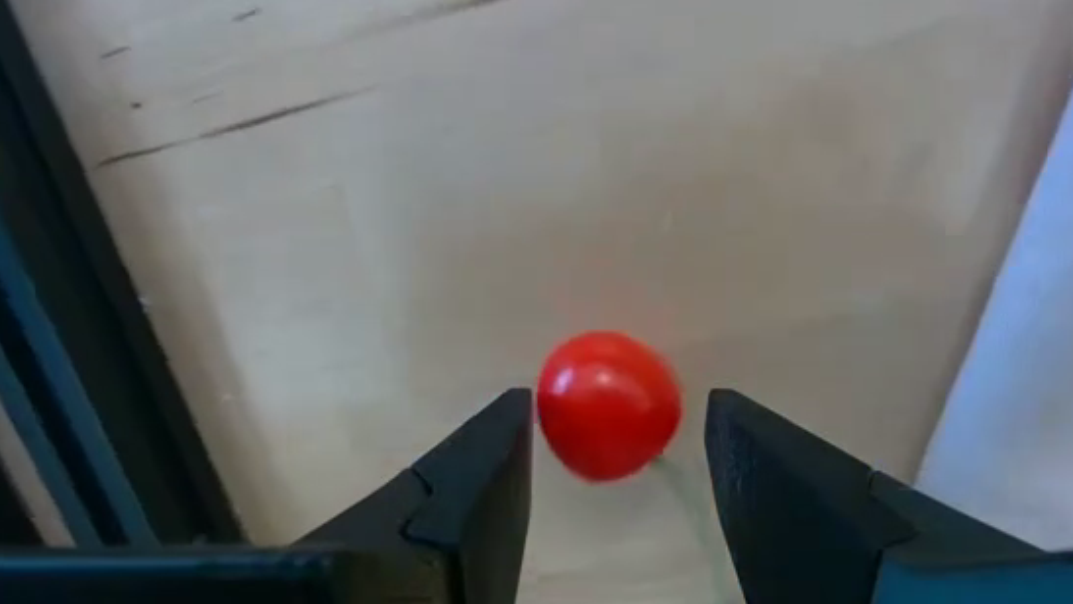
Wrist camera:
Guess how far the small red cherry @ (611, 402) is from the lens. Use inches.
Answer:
Depth: 4.3 inches.
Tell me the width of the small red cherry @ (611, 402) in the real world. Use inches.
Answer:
Just about 1.0 inches.
